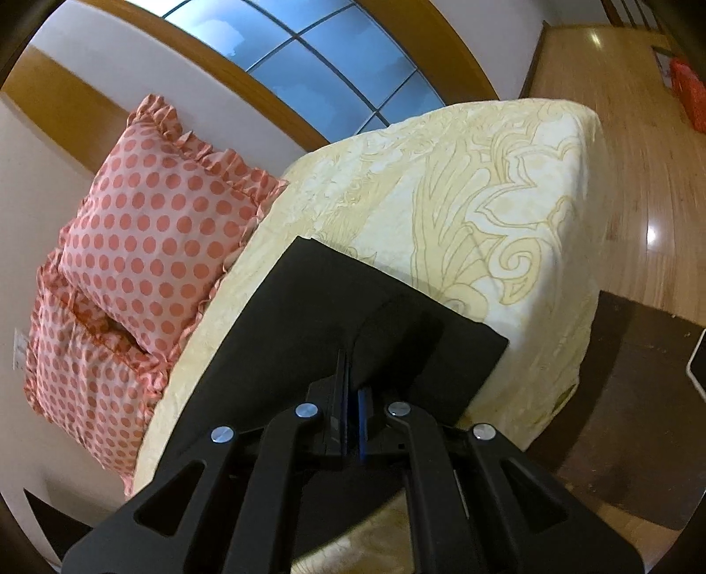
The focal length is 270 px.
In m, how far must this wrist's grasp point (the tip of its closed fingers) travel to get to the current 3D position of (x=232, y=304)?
0.233

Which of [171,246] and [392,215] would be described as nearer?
[392,215]

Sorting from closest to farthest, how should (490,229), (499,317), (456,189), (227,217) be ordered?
(499,317)
(490,229)
(456,189)
(227,217)

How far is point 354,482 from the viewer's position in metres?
0.081

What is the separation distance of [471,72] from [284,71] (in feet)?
2.805

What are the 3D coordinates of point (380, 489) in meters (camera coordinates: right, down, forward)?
(0.010, 0.072, 0.078)

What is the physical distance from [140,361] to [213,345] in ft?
1.166

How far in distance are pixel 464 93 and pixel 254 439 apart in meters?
1.532

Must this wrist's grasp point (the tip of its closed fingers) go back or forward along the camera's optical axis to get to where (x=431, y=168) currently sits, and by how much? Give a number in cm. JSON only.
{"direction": "forward", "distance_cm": 3.8}

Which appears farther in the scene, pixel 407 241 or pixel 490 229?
pixel 407 241

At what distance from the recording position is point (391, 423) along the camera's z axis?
0.244 feet

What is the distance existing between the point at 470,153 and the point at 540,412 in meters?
0.151

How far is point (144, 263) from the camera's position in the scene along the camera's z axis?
36.2 centimetres

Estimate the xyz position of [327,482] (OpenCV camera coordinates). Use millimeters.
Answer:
(-9, 72, 82)

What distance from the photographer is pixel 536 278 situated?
8.7 centimetres

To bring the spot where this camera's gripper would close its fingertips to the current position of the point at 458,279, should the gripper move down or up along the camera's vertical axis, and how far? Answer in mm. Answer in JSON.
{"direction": "up", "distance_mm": 40}

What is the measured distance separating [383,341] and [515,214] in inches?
3.26

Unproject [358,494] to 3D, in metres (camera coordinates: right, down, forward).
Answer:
(0.002, 0.074, 0.078)

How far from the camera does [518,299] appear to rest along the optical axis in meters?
0.089

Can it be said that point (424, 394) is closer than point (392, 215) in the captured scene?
Yes

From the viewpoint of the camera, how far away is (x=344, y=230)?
0.205 metres

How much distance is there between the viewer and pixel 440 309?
0.108 metres

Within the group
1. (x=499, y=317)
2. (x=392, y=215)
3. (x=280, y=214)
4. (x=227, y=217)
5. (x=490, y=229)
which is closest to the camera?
(x=499, y=317)

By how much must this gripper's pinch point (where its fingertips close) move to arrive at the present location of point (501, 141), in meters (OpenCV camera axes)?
(0.092, -0.127, 0.003)

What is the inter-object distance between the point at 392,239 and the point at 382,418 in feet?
0.354

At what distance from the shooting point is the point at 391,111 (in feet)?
3.414

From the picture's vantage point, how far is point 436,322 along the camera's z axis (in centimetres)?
10.6
